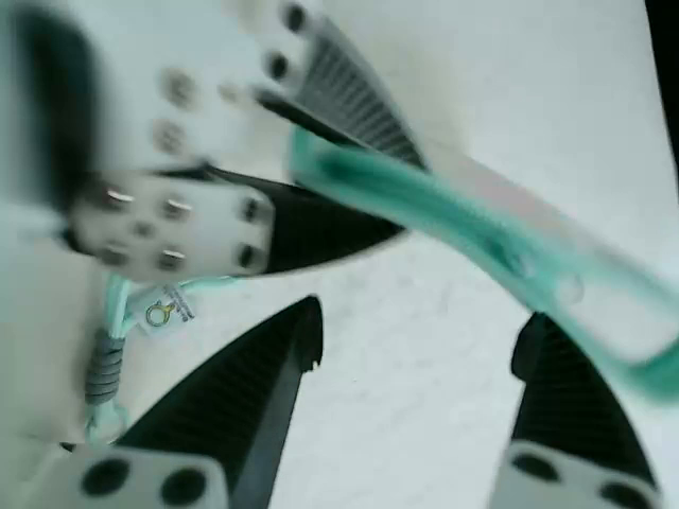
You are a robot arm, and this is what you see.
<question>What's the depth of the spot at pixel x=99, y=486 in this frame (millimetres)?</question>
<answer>About 73 millimetres.</answer>
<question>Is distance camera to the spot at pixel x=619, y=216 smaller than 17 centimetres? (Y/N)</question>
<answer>N.</answer>
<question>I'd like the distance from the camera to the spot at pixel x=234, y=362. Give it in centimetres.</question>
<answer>About 10.8 centimetres.</answer>
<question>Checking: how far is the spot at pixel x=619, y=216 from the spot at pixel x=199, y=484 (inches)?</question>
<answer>About 15.0 inches.</answer>
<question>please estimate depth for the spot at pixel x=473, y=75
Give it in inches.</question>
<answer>About 12.6 inches.</answer>
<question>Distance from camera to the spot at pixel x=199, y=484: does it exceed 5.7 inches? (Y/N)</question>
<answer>N.</answer>
